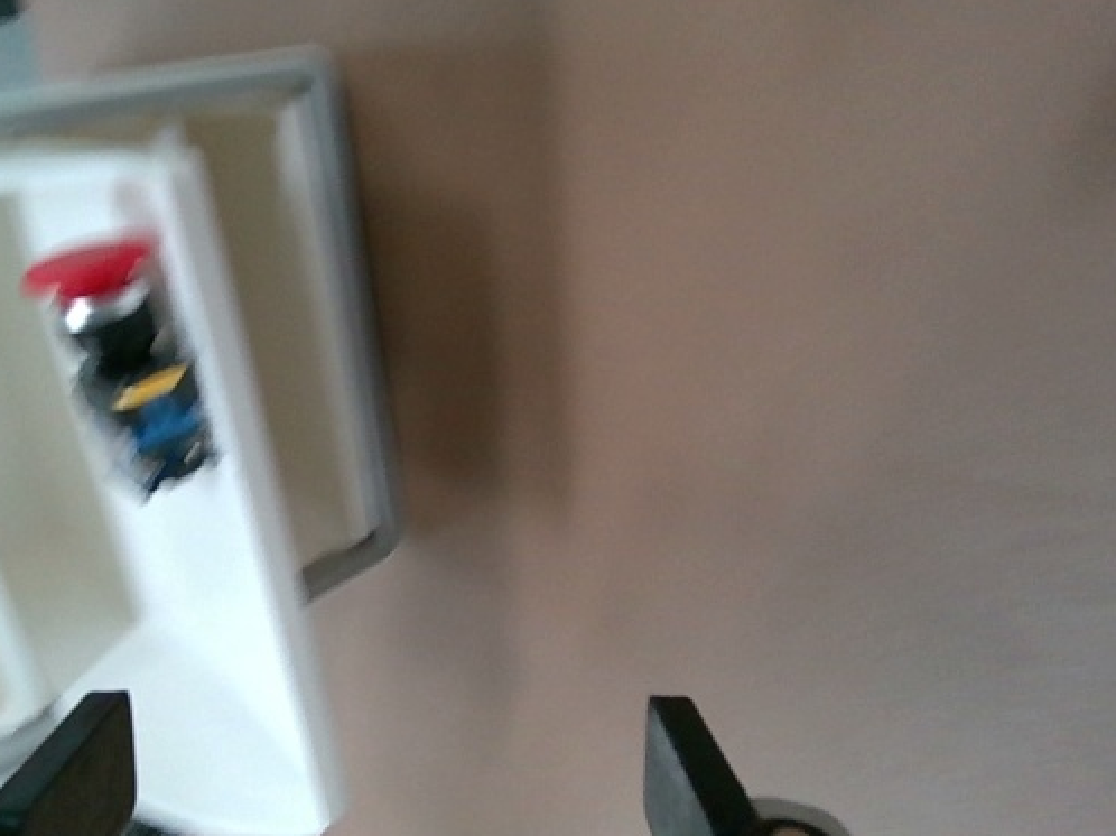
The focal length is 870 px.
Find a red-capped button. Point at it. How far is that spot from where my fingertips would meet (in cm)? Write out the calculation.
Where the fingertips would meet: pixel (389, 743), depth ≈ 16.4 cm
Red-capped button: pixel (90, 270), depth ≈ 26.6 cm
Ahead = object depth - fingertip depth = 26.6 - 16.4 = 10.2 cm
Right of the fingertips ≈ -9.8 cm
Down from the fingertips ≈ -10.7 cm
Straight-line distance = sqrt(ahead^2 + right^2 + down^2) = sqrt(10.2^2 + (-9.8)^2 + (-10.7)^2) = 17.7 cm
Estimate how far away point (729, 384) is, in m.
0.31
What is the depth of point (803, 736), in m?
0.33
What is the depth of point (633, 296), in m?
0.33
